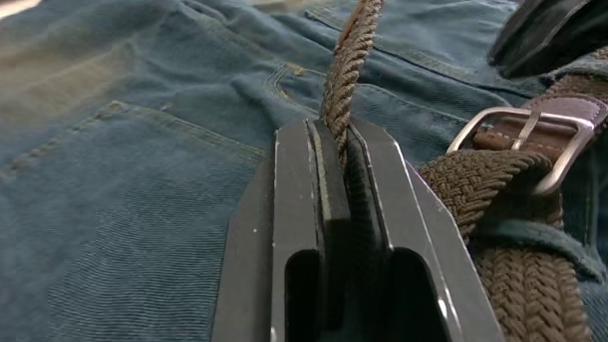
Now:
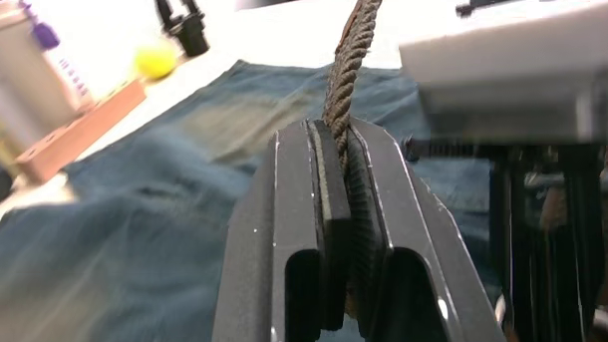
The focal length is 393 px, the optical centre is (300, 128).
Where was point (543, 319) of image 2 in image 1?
moved
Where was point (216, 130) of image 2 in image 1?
out of view
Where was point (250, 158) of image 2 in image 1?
[289, 12]
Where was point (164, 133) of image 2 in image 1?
out of view
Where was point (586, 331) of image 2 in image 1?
moved
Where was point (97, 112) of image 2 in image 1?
out of view
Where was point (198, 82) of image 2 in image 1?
out of view
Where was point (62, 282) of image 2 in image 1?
[90, 51]
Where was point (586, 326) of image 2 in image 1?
moved
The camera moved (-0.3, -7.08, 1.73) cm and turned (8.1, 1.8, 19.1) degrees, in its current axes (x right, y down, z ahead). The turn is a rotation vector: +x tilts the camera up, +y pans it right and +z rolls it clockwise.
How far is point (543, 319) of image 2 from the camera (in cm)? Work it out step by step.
Match in image 1: it moved, so can't triangulate
Depth ≈ 11.9 cm
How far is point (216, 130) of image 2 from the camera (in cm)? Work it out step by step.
Match in image 1: out of view, so can't triangulate
Depth ≈ 42.0 cm
